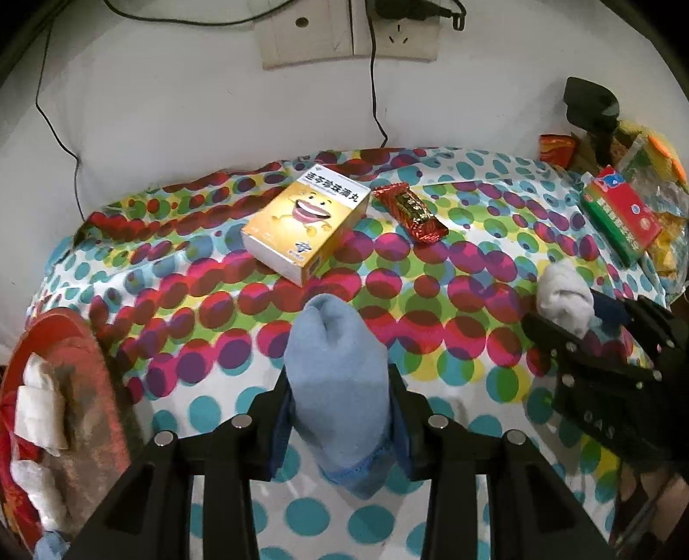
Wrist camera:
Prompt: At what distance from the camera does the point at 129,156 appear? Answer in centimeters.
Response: 20.8 cm

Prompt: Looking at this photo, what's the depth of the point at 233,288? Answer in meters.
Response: 0.182 m

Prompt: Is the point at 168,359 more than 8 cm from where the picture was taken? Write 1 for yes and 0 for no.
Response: 1

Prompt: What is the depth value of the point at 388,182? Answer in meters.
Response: 0.230 m

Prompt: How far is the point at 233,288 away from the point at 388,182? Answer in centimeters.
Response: 16.0 cm

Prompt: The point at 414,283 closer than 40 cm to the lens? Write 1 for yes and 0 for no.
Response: 1

